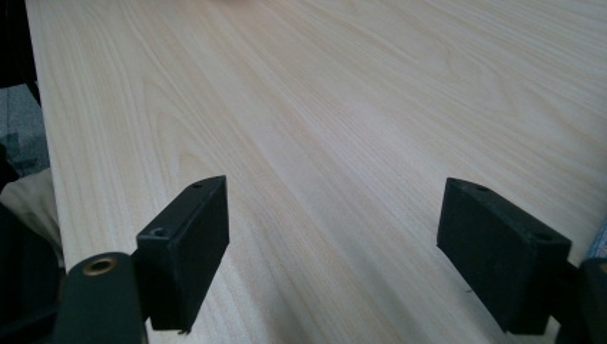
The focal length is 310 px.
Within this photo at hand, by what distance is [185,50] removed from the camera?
0.783ft

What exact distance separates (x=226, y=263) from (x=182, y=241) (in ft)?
0.240

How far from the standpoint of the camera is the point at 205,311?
0.409 ft

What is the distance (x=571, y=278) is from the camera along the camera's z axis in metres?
0.063

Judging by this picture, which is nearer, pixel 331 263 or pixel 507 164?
pixel 331 263

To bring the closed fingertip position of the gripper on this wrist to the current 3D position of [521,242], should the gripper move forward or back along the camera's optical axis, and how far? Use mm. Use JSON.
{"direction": "back", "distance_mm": 46}

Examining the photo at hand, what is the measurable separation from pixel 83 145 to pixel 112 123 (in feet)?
0.069

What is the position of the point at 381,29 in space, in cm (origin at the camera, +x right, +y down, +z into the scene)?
(5.9, -10.7, 23.1)

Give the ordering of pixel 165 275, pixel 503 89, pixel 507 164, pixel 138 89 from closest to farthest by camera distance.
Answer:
pixel 165 275
pixel 507 164
pixel 503 89
pixel 138 89

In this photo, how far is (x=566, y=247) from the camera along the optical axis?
63mm

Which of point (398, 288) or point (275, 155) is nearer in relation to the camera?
point (398, 288)

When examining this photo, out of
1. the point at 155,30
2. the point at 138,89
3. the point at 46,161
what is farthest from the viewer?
the point at 46,161

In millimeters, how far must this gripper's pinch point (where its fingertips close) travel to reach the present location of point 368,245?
38

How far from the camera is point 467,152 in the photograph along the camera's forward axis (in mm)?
158

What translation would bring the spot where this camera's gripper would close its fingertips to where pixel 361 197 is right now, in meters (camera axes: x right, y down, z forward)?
(0.019, 0.003, 0.037)

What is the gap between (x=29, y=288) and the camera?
21.8 centimetres

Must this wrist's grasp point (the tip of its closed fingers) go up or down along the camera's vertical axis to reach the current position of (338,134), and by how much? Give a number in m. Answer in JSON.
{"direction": "up", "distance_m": 0.030}

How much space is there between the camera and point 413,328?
11.4cm

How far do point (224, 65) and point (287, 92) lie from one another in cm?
5.8

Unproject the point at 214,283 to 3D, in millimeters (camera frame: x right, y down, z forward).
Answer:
(-37, 47, 131)

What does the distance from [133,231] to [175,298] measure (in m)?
0.098

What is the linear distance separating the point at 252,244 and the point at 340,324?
5.0 centimetres

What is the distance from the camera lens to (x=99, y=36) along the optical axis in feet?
0.866

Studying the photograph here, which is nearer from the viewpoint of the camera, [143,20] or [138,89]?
[138,89]

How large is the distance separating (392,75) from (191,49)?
15.3 cm

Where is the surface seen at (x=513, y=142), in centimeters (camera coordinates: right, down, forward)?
(10.9, -1.6, 15.9)

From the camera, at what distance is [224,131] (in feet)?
0.603
